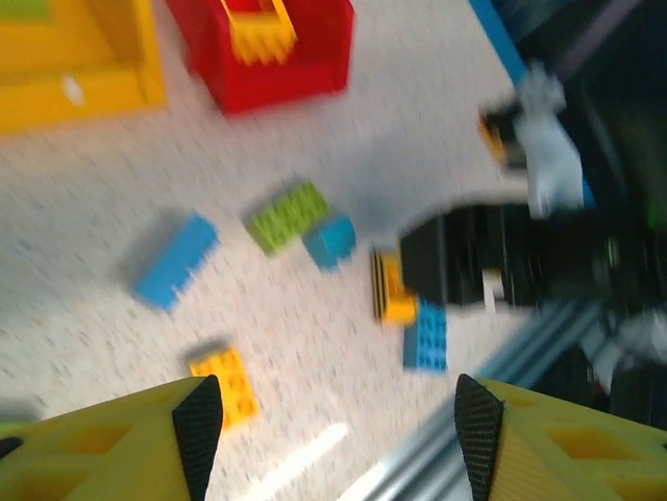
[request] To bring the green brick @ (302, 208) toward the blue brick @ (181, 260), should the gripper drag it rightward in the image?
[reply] no
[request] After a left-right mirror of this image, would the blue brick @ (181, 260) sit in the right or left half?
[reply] right
